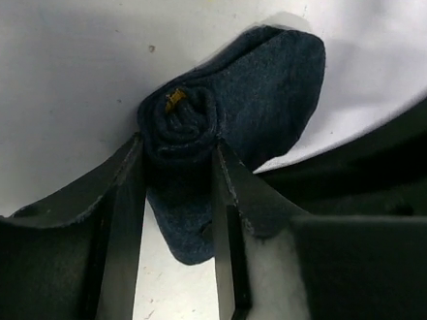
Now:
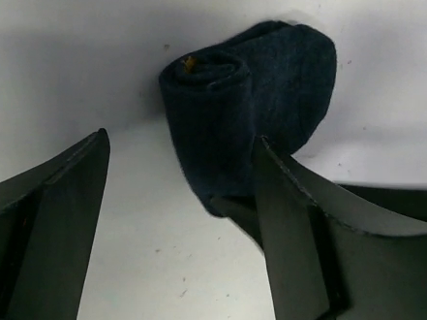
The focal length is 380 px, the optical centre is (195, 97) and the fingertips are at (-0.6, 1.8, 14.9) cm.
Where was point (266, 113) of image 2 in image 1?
[257, 120]
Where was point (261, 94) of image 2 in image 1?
[252, 103]
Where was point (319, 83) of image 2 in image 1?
[308, 82]
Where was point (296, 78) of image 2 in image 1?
[286, 80]
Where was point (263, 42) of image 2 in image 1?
[254, 57]
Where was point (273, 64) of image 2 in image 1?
[263, 74]
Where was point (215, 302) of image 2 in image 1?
[181, 319]
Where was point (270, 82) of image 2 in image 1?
[260, 91]
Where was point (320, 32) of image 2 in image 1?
[310, 33]
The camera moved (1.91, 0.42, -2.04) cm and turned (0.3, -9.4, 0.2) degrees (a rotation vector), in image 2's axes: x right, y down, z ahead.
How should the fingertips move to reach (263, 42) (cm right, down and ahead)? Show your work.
In image 1: (254, 57)
Lens distortion: small
Without the rotation = (254, 57) rotated by (-0.3, 9.4, -0.2) degrees = (320, 57)
Disparity in x = 320 - 263 = 57 px
Pixels from centre = 320 - 195 = 125 px
Depth = (focal length × move right - pixels from centre × move ahead) / disparity = (380 × 1.91 - 125 × (-2.04)) / 57 = (725.8 - (-255)) / 57 = 980.8 / 57 = 17.2 cm
Right of the camera = (x - centre x) × depth / focal length = (263 - 195) × 17.2 / 380 = 3.1 cm
Down from the camera = (y - centre y) × depth / focal length = (42 - 97) × 17.2 / 380 = -2.5 cm
From the fingertips = (right, down, depth) - fingertips = (3.1, -2.5, 17.2) - (-0.6, 1.8, 14.9) = (3.7, -4.3, 2.3) cm
Is that point where the fingertips would close? no
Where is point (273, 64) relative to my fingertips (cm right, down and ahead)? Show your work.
In image 1: (263, 74)
Lens distortion: small
Without the rotation = (263, 74) rotated by (-0.3, 9.4, -0.2) degrees = (330, 75)
Disparity in x = 330 - 273 = 57 px
Pixels from centre = 330 - 195 = 135 px
Depth = (focal length × move right - pixels from centre × move ahead) / disparity = (380 × 1.91 - 135 × (-2.04)) / 57 = (725.8 - (-275.4)) / 57 = 1001.2 / 57 = 17.6 cm
Right of the camera = (x - centre x) × depth / focal length = (273 - 195) × 17.6 / 380 = 3.6 cm
Down from the camera = (y - centre y) × depth / focal length = (64 - 97) × 17.6 / 380 = -1.5 cm
From the fingertips = (right, down, depth) - fingertips = (3.6, -1.5, 17.6) - (-0.6, 1.8, 14.9) = (4.2, -3.3, 2.7) cm
Is that point where the fingertips would close? no
